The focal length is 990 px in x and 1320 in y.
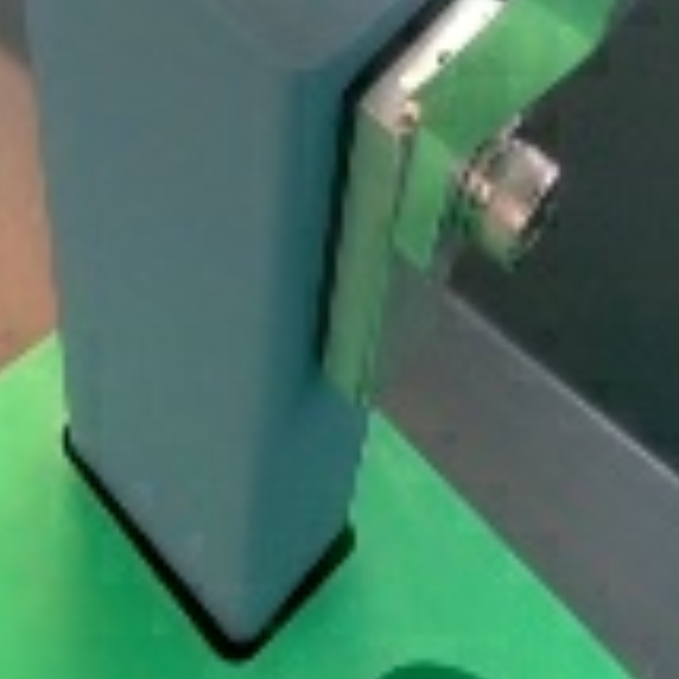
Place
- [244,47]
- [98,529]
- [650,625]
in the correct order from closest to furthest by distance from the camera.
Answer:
[244,47], [98,529], [650,625]

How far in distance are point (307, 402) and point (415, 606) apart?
5.2cm

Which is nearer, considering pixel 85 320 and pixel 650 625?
pixel 85 320

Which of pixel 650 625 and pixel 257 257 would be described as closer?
pixel 257 257

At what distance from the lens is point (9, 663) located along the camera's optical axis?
0.536 feet

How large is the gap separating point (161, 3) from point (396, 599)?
0.103m

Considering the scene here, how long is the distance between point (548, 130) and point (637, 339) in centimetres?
4.8

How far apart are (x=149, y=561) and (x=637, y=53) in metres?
0.154

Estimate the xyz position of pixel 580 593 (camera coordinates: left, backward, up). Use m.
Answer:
(-0.059, -0.256, -0.048)

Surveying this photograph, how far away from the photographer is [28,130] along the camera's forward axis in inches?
12.30

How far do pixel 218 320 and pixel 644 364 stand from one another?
0.574 ft

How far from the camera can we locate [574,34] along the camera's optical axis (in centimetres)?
10.4

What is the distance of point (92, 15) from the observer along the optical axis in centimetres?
12.1

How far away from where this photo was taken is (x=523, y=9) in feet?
0.351

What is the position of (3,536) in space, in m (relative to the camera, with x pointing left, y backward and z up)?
(0.062, -0.176, -0.027)

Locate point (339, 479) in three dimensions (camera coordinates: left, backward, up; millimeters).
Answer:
(0, -172, -18)

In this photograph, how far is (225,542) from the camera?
16.0 centimetres

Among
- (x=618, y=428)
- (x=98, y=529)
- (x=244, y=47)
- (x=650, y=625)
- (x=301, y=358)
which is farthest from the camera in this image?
(x=618, y=428)

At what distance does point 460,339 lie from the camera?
0.295 meters

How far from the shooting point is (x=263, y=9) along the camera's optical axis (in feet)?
0.352

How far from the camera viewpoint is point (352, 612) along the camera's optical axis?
18.2 cm

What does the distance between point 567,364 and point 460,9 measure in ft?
0.608

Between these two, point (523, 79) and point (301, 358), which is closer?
point (523, 79)
